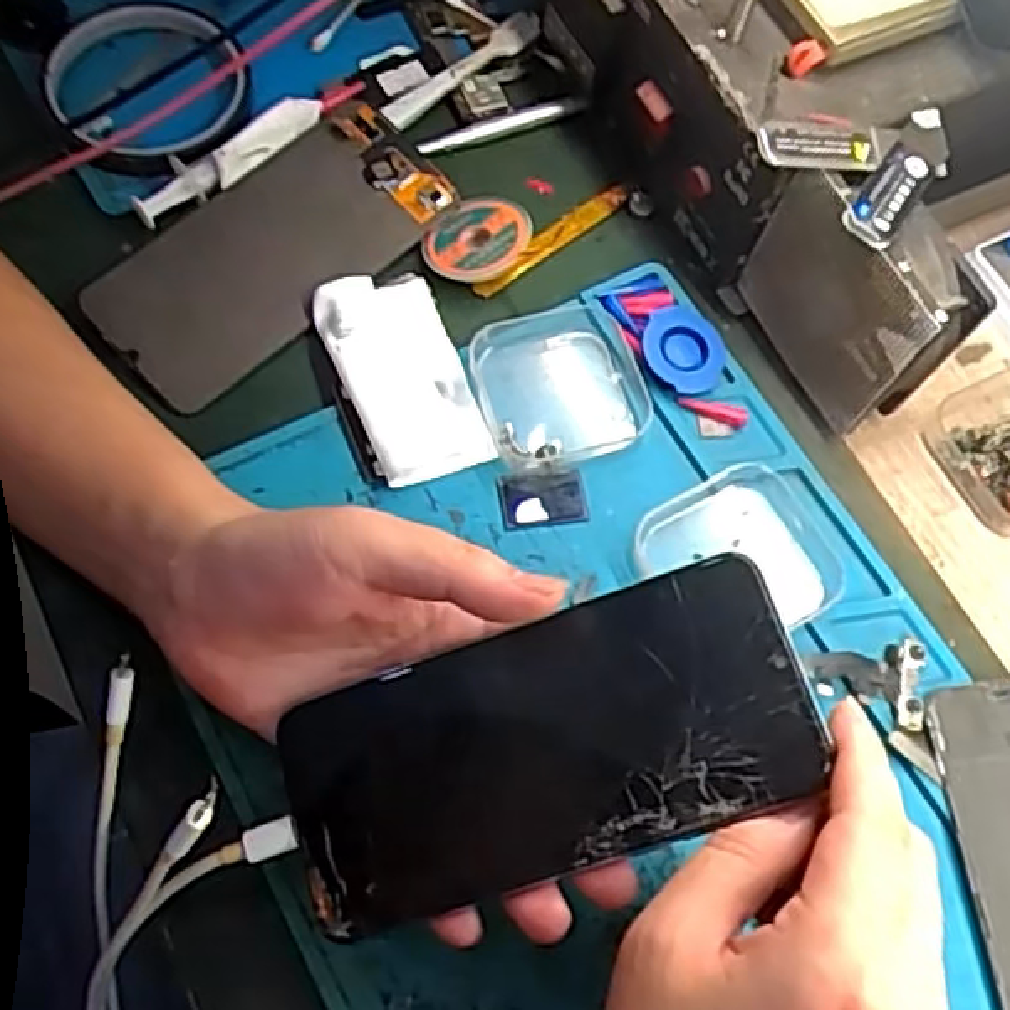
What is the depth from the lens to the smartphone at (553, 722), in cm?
30.8
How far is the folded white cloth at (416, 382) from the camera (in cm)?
41.0
